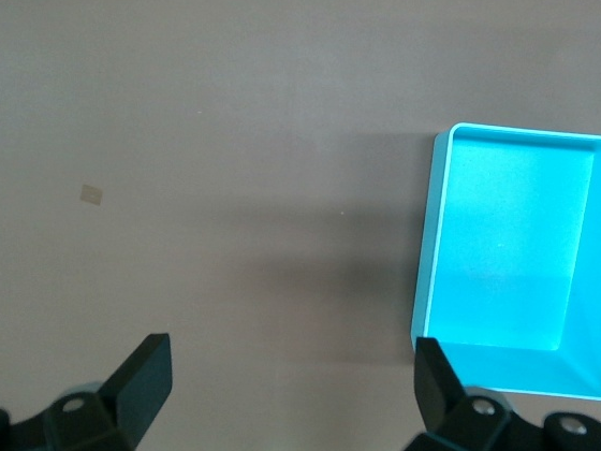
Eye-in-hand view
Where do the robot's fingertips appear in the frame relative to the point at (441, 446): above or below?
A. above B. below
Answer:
A. above
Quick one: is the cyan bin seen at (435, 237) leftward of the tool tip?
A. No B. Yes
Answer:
A. No
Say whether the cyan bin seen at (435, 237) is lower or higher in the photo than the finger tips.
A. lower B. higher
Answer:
B. higher
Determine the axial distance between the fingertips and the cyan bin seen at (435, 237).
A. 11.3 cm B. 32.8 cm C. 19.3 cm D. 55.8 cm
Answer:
B. 32.8 cm
